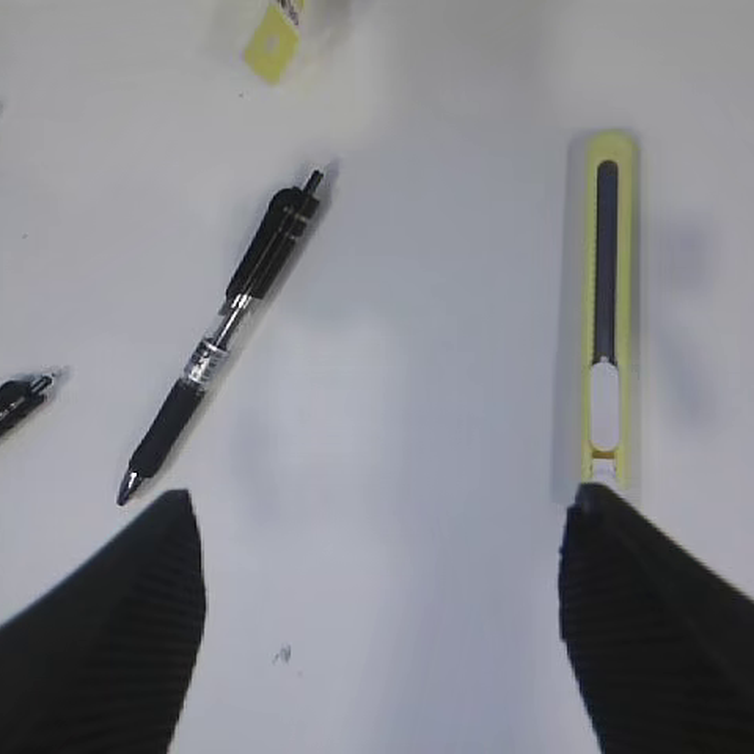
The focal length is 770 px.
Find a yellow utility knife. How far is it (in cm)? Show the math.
Pixel: (608, 239)
Edge pixels: (583, 311), (630, 311)
Apparent span = 630 - 583 = 47 px
True span ≈ 1.5 cm
Distance = focal length × true span / apparent span = 770 × 1.5 / 47 = 24.6 cm
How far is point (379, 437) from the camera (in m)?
0.278
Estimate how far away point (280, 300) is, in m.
0.288
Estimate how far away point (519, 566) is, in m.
0.265
